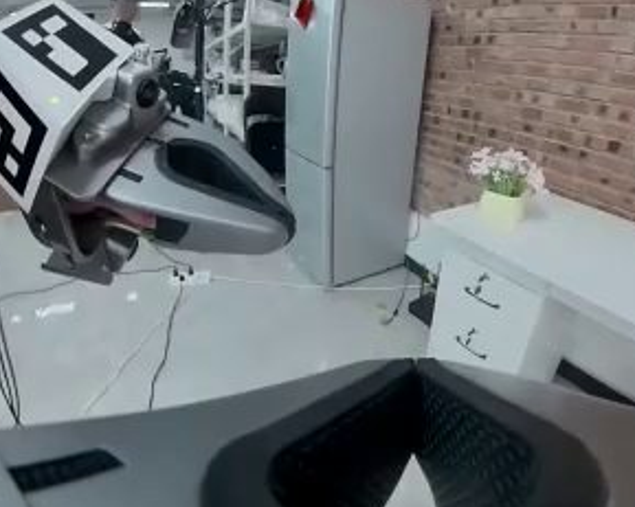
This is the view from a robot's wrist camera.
Q1. please estimate depth for point (x=438, y=102)
Options: 29 inches | 14 inches | 61 inches
A1. 61 inches

Q2. Identify whichever of point (x=567, y=257) and point (x=436, y=321) lies farther from the camera.
Options: point (x=567, y=257) | point (x=436, y=321)
A2. point (x=436, y=321)

Q3. Would you say point (x=350, y=317) or point (x=508, y=9) is farther from the camera?
Options: point (x=508, y=9) | point (x=350, y=317)
A3. point (x=350, y=317)

